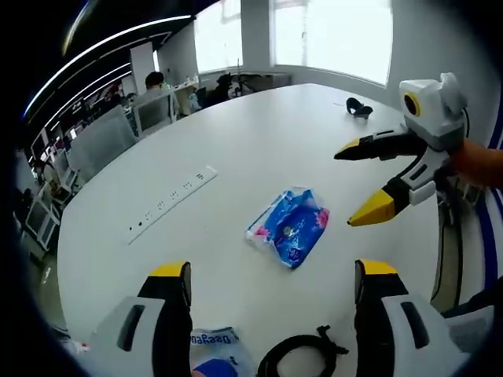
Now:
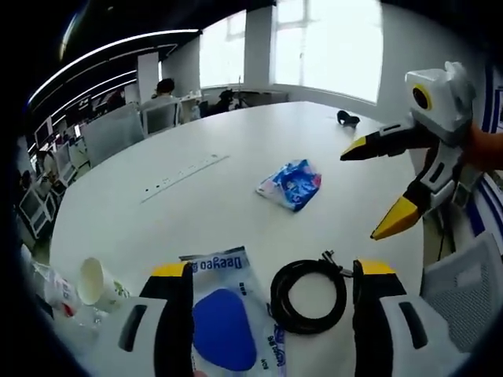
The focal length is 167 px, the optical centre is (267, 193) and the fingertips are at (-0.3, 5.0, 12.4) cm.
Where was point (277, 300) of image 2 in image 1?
[266, 370]
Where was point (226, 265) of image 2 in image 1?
[216, 341]
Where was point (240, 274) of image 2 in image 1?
[230, 348]
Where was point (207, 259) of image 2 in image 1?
[197, 335]
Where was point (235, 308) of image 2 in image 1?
[227, 374]
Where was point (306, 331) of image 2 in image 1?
out of view
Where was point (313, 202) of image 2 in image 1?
[315, 250]
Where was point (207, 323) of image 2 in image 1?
out of view
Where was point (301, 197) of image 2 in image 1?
[300, 250]
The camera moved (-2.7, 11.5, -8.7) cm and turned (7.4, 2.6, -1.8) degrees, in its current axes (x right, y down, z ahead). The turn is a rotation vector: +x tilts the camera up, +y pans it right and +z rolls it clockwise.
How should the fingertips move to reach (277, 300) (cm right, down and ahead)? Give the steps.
Match in image 1: (266, 370)
Lens distortion: too large to triangulate
Estimated depth ≈ 16.8 cm
Right of the camera ≈ 1.2 cm
Down from the camera ≈ 12.7 cm
Offset = (right, down, depth) − fingertips = (1.2, 12.7, 16.8) − (-0.3, 5.0, 12.4) = (1.5, 7.7, 4.4) cm
Between the fingers? no
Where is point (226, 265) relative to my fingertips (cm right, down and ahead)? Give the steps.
Match in image 1: (216, 341)
Lens distortion: too large to triangulate
Estimated depth ≈ 20.3 cm
Right of the camera ≈ -5.4 cm
Down from the camera ≈ 9.6 cm
Offset = (right, down, depth) − fingertips = (-5.4, 9.6, 20.3) − (-0.3, 5.0, 12.4) = (-5.1, 4.6, 7.9) cm
Between the fingers? no
